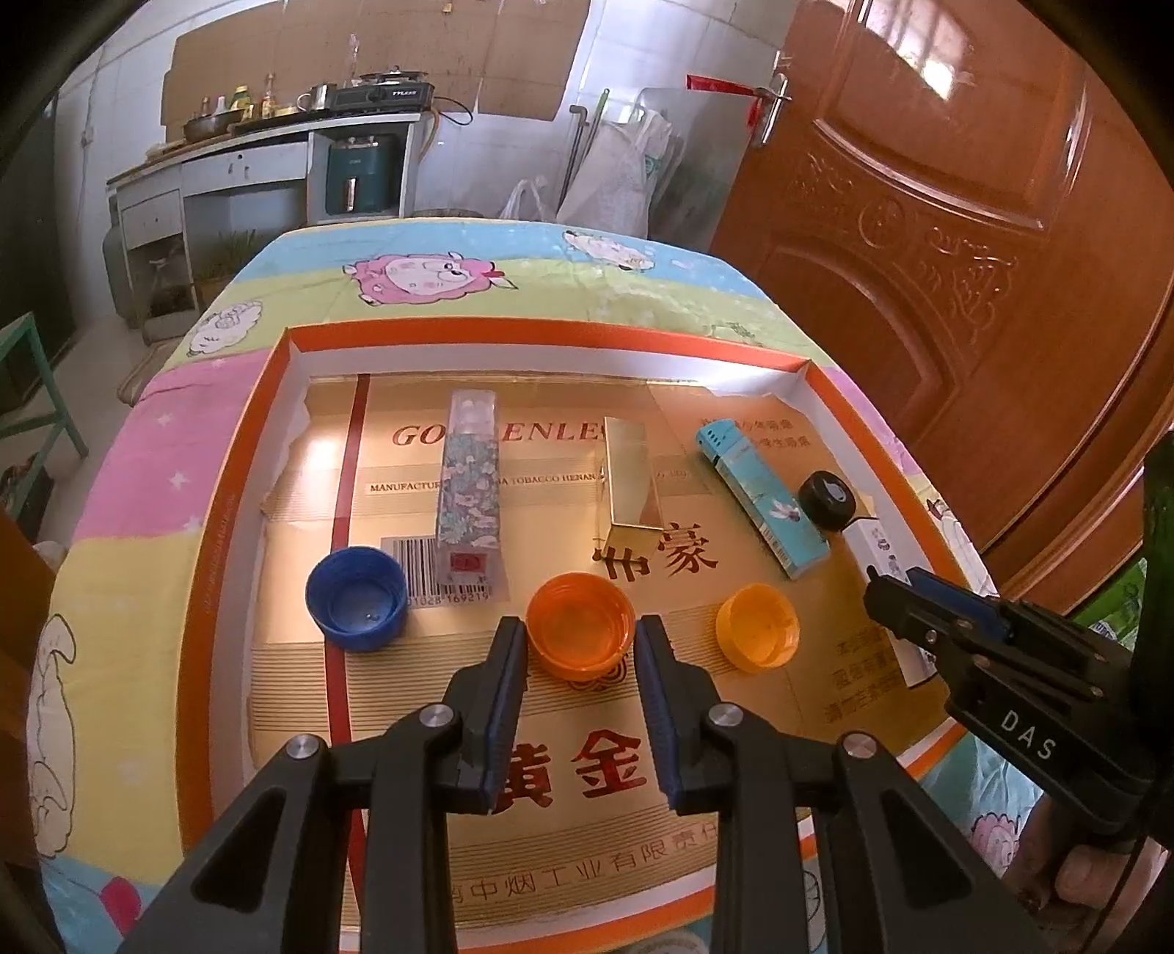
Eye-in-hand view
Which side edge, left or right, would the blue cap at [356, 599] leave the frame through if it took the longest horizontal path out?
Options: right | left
right
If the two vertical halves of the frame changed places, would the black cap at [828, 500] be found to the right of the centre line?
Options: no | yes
no
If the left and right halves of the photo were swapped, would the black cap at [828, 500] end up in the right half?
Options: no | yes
no
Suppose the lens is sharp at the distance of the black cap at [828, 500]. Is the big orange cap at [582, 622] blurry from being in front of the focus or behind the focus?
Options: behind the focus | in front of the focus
in front of the focus
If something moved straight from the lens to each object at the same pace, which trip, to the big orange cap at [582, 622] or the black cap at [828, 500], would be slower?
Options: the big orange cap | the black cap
the black cap
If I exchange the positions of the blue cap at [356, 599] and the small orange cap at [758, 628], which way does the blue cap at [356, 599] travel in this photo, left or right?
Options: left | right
right
